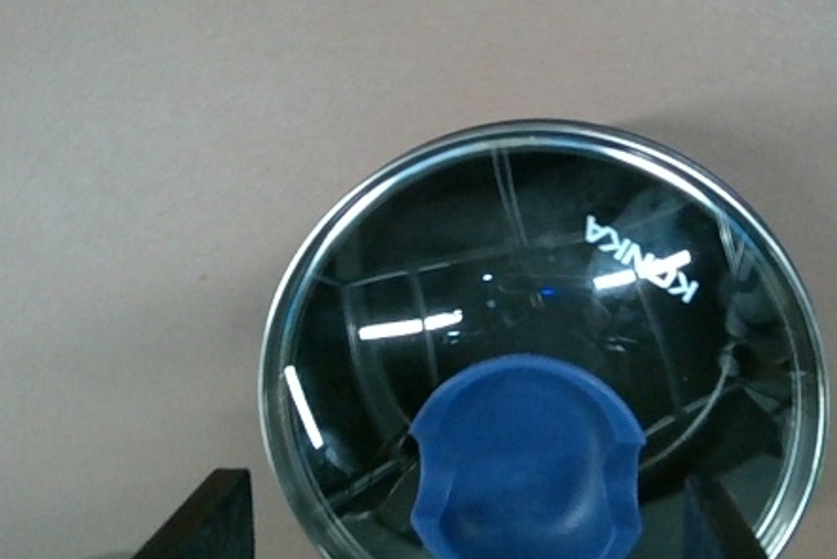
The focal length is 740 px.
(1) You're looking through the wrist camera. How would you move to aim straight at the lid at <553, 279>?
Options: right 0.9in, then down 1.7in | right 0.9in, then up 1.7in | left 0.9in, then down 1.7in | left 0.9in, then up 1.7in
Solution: right 0.9in, then up 1.7in
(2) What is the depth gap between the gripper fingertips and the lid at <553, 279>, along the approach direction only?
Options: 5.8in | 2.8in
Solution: 2.8in
